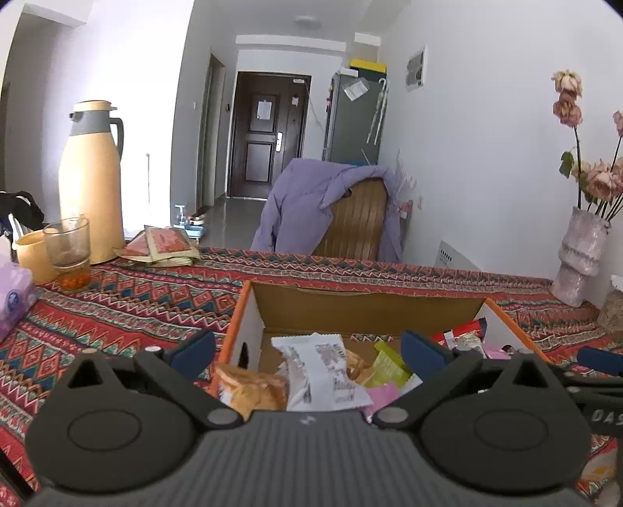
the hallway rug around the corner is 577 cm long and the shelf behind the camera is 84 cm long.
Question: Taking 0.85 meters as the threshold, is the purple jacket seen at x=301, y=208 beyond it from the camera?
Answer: yes

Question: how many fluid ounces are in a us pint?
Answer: 16 fluid ounces

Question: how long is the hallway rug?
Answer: the hallway rug is 577 cm long.

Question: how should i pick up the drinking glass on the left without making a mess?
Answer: grip it gently around the sides and keep it upright, since there's some liquid left in the bottom.

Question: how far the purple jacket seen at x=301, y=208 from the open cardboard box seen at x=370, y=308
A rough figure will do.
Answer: approximately 0.82 meters

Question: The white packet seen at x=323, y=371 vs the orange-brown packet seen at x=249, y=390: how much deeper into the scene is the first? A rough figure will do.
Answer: approximately 0.04 meters

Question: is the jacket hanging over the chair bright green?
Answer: no, it's light purple

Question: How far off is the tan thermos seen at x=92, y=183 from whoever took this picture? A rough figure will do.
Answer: approximately 0.41 meters

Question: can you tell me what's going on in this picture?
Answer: a gripper is facing an open box of packets on a patterned tablecloth, with a flask, a glass and a vase of flowers nearby and a door at the back of the room.

